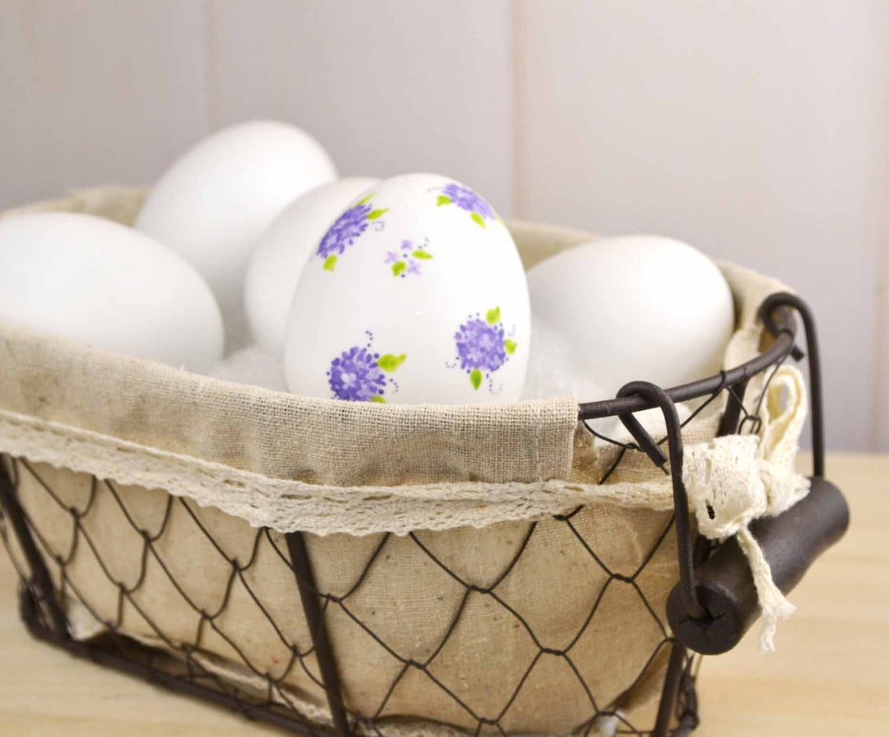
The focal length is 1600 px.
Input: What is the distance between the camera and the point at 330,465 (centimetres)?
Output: 30.9 centimetres.
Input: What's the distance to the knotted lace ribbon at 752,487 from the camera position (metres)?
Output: 0.303 metres from the camera.
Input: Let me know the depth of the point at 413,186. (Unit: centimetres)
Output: I'd estimate 34.5 centimetres.
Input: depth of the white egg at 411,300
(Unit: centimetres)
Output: It's 32.7 centimetres away.
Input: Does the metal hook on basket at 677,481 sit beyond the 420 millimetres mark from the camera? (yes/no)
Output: no
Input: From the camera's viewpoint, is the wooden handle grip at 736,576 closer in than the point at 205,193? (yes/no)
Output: yes
